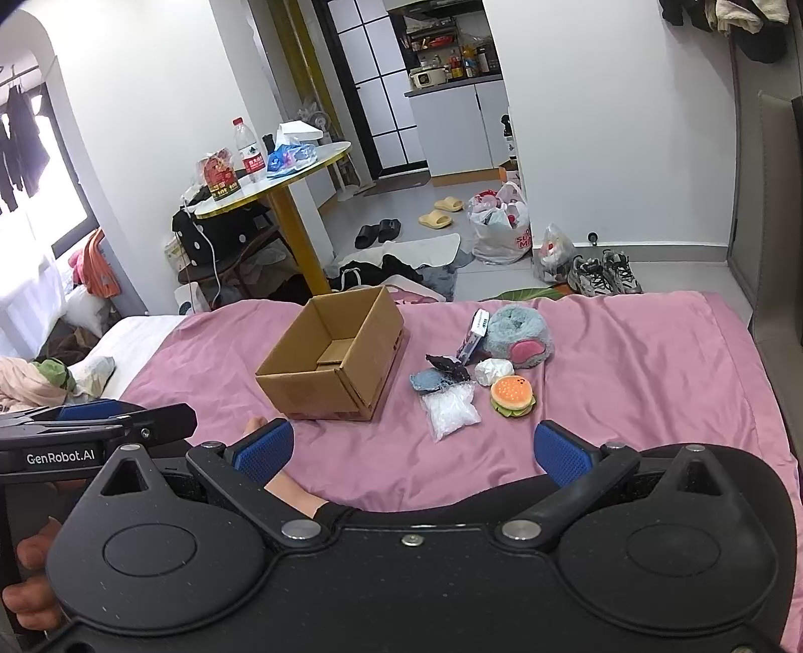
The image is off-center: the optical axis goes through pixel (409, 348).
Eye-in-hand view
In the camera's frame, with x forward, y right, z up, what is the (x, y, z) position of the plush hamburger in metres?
(0.434, 0.120, -0.073)

